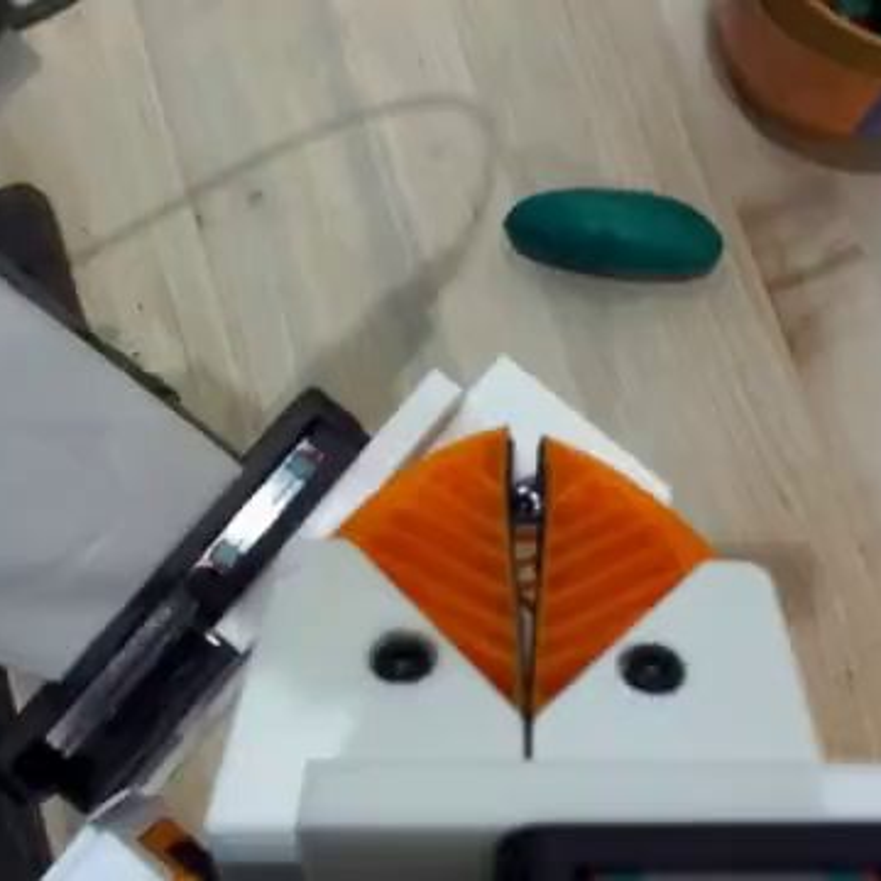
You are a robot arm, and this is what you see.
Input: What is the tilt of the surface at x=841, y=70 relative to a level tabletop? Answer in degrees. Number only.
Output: 86
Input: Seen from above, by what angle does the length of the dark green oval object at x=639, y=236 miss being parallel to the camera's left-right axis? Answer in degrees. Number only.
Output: 7
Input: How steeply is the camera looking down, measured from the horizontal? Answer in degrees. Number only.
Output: 82
